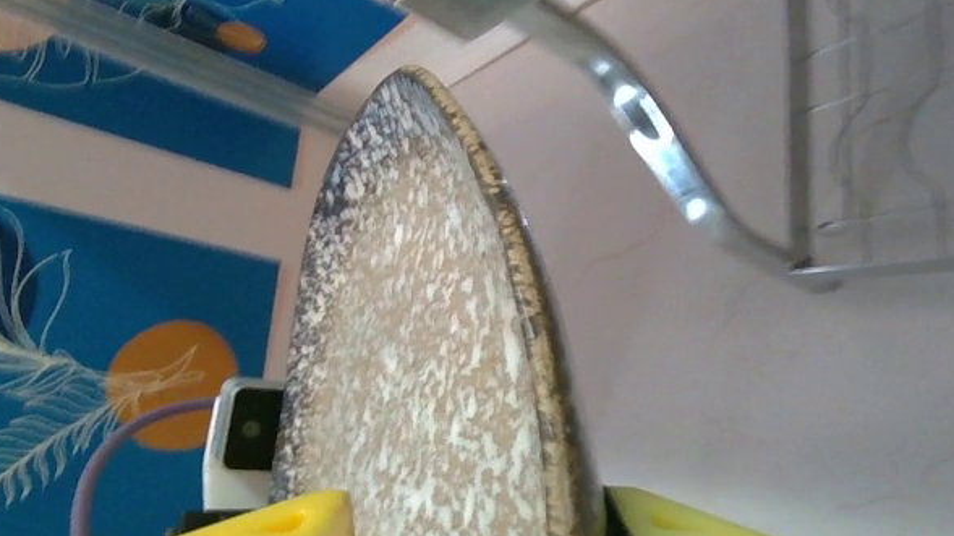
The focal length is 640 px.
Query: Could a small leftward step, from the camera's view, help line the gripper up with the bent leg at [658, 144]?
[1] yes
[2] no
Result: 2
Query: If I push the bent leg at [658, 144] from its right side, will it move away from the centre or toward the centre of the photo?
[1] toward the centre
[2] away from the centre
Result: 1
